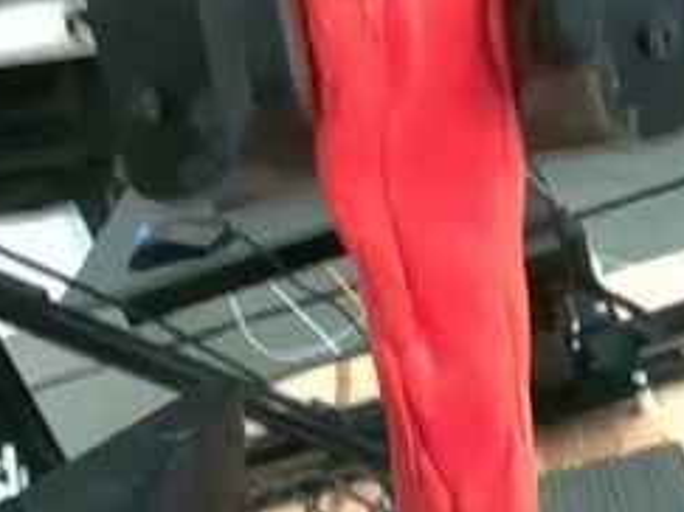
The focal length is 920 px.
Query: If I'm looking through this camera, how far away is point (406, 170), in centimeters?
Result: Roughly 9.9 centimeters.
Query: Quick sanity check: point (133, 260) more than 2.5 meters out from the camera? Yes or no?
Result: No.
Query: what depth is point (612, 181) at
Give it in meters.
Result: Roughly 3.208 meters.
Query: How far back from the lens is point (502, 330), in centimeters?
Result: Roughly 10.3 centimeters.
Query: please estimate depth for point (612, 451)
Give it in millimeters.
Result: Roughly 572 millimeters.
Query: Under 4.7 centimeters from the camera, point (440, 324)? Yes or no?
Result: No.
